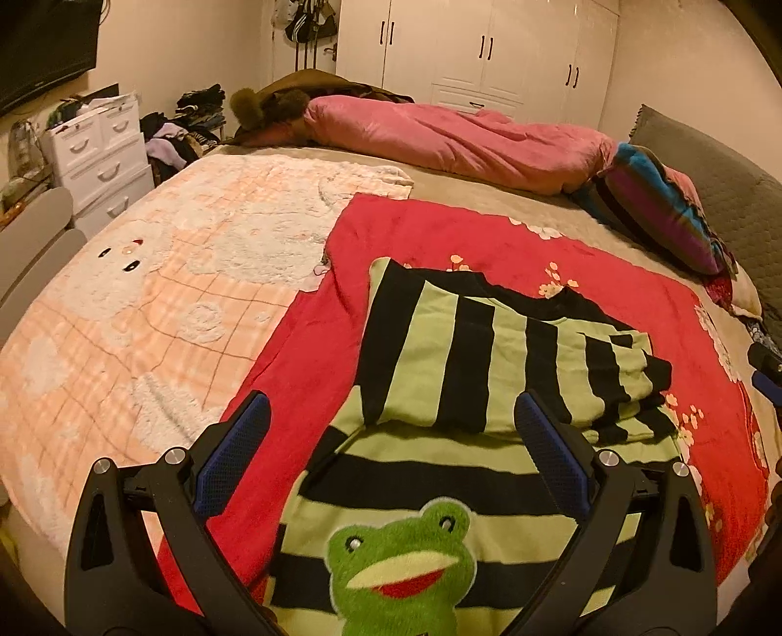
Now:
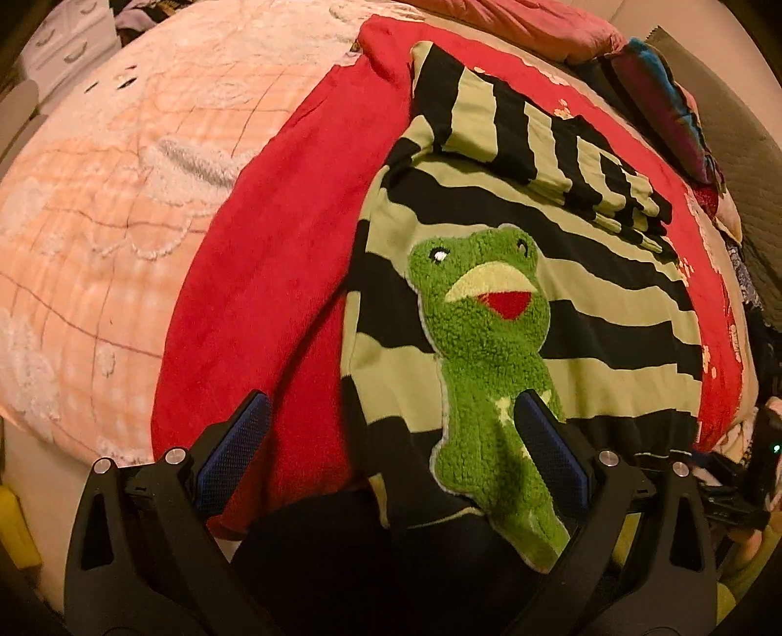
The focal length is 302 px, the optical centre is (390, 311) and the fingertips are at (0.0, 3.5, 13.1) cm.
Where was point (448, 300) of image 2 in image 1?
[349, 586]
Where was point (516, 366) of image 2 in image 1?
[412, 628]
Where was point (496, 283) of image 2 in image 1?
[395, 575]
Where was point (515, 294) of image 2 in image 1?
[419, 578]
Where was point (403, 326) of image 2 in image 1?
[313, 598]
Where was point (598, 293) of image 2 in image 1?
[543, 536]
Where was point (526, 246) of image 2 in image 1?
[452, 520]
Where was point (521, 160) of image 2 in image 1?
[466, 419]
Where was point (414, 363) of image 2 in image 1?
[320, 620]
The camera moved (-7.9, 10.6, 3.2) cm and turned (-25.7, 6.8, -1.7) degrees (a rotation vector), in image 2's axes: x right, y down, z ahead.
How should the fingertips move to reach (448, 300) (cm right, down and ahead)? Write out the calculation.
Same point in image 1: (349, 586)
Lens distortion: too large to triangulate
Depth: about 15.4 cm
Right of the camera = (x - centre x) * depth / focal length = (448 - 390) * 15.4 / 302 = 3.0 cm
Down from the camera = (y - centre y) * depth / focal length = (300 - 311) * 15.4 / 302 = -0.6 cm
From the fingertips = (right, down, depth) - fingertips = (3.0, -0.6, 15.4) - (0.0, 3.5, 13.1) = (3.0, -4.1, 2.3) cm
Between the fingers? no
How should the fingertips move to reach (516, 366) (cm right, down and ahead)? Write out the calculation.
Same point in image 1: (412, 628)
Lens distortion: noticeable, but triangulation still works here
Corrected for the turn = (412, 628) rotated by (25.7, -6.8, 1.7) degrees = (369, 425)
Shift in x = 369 - 516 = -147 px
Pixels from centre = 369 - 390 = -21 px
Depth = (focal length * move right - pixels from centre * move ahead) / shift = (302 * (-7.9) - (-21) * 3.2) / (-147) = (-2385.8 - (-67.2)) / (-147) = -2318.6 / (-147) = 15.8 cm
Right of the camera: about 7.1 cm
Down from the camera: about 3.1 cm
From the fingertips = (right, down, depth) - fingertips = (7.1, 3.1, 15.8) - (0.0, 3.5, 13.1) = (7.1, -0.4, 2.7) cm
Between the fingers? no
